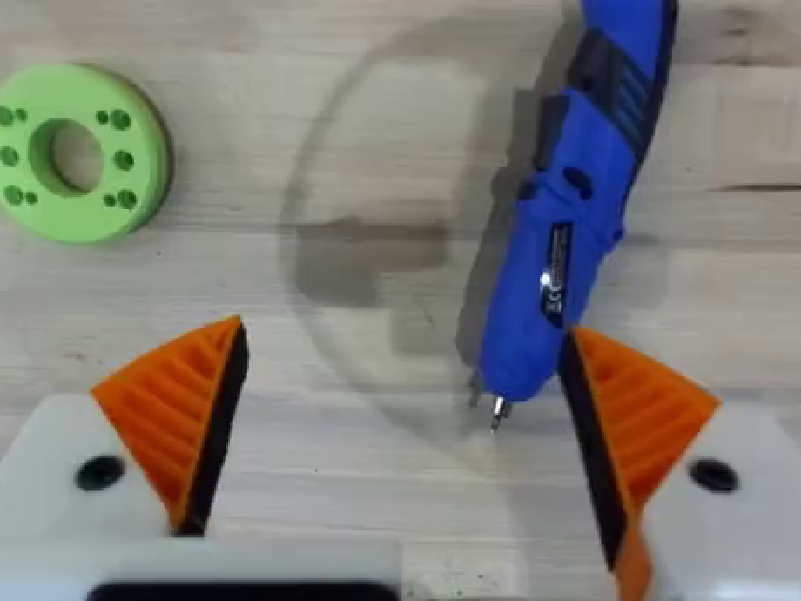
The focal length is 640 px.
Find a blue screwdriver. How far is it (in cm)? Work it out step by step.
Location: (598, 119)
Edge pixels: (518, 198), (622, 225)
Apparent size = √((622 − 518)² + (225 − 198)²) = 107 px
Physical size ≈ 5.1 cm
Distance from the camera = focal length × physical size / apparent size = 640 × 5.1 / 107 = 30.5 cm
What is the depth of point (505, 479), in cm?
38.0
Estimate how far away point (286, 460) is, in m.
0.381
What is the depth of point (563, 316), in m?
0.305
